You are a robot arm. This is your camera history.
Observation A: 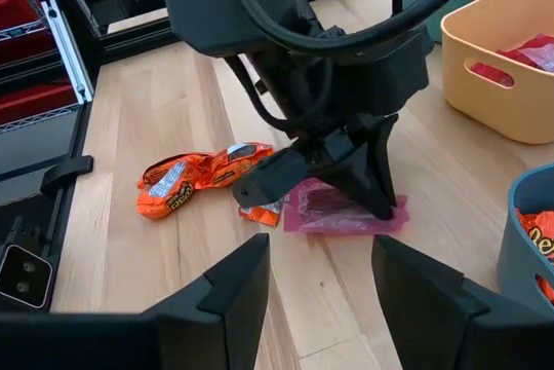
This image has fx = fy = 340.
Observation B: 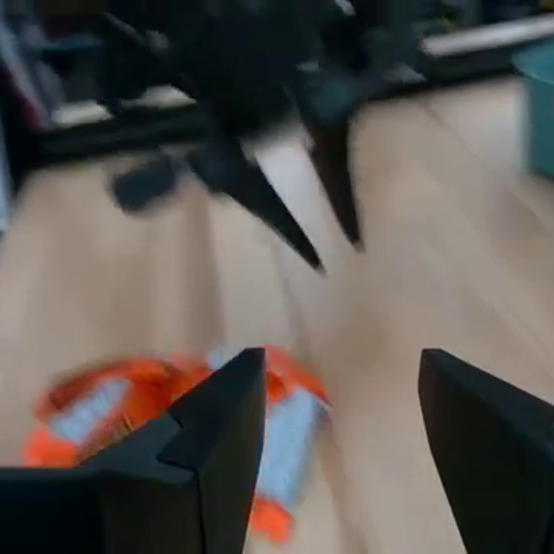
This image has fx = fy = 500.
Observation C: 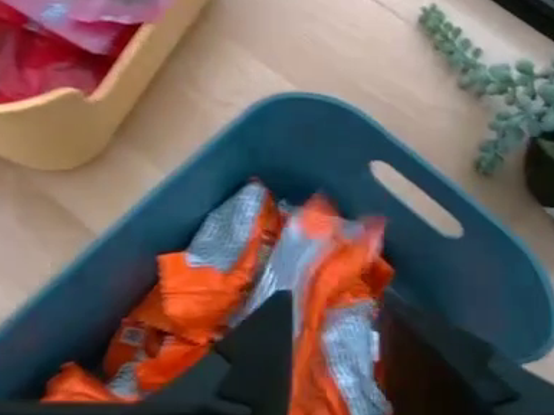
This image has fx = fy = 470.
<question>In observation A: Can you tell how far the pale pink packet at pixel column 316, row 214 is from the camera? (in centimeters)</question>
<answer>28.3</answer>
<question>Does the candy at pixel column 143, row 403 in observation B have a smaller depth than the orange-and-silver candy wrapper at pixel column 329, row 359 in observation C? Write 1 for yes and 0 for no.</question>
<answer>0</answer>
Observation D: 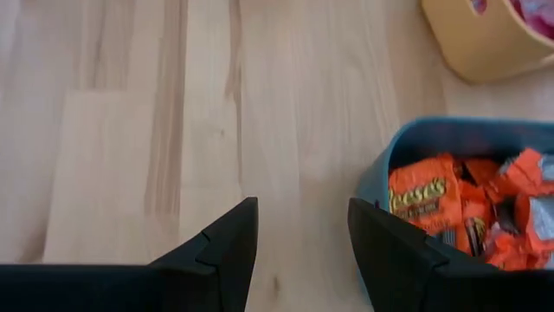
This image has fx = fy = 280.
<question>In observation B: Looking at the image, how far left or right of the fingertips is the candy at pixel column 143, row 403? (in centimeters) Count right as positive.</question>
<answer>-8.9</answer>
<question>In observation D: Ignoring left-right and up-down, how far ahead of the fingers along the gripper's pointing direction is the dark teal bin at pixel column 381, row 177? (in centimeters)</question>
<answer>4.8</answer>
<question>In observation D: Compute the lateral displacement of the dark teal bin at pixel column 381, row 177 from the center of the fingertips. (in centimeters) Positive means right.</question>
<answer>+4.7</answer>
